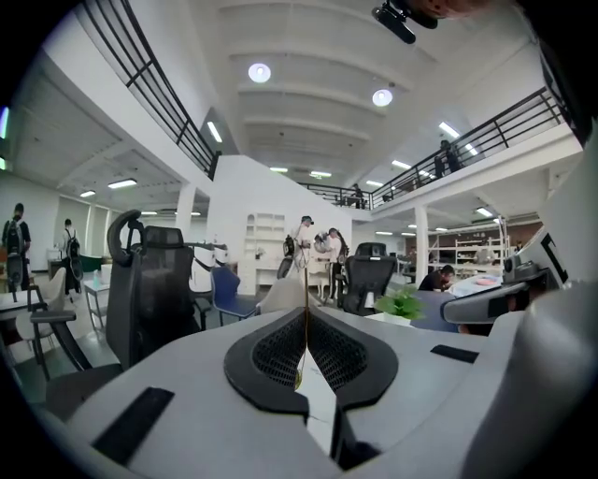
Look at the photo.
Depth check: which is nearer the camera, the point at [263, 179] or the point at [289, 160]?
Pretty sure it's the point at [263, 179].
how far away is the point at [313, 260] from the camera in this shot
The depth is 333 cm.
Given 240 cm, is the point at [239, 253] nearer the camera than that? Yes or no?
No.
